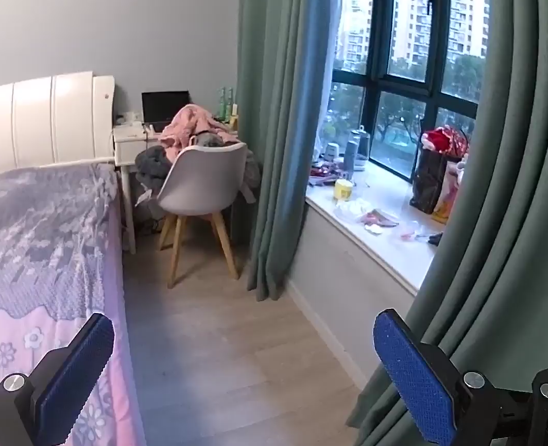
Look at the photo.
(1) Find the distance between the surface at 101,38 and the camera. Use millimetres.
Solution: Somewhere near 1466 millimetres.
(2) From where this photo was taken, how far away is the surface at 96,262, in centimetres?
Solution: Around 94.4 centimetres.
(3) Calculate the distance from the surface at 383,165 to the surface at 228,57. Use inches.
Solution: Around 49.1 inches, point to point.
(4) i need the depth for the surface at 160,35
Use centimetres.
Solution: It's 163.1 centimetres away.
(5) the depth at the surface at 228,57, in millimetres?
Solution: The surface at 228,57 sits about 1903 millimetres away.
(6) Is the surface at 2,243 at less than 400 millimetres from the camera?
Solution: No.
